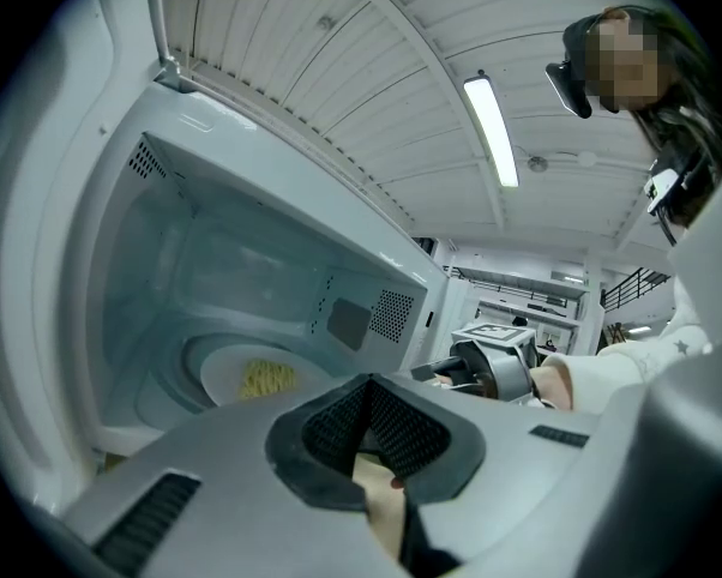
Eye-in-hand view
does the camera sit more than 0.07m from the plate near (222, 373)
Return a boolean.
True

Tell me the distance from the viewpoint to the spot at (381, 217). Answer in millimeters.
Approx. 152mm.

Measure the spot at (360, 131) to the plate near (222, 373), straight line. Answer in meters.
Approx. 2.723m.

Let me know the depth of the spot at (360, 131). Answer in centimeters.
Approx. 187.8cm.

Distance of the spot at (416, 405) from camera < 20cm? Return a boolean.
True

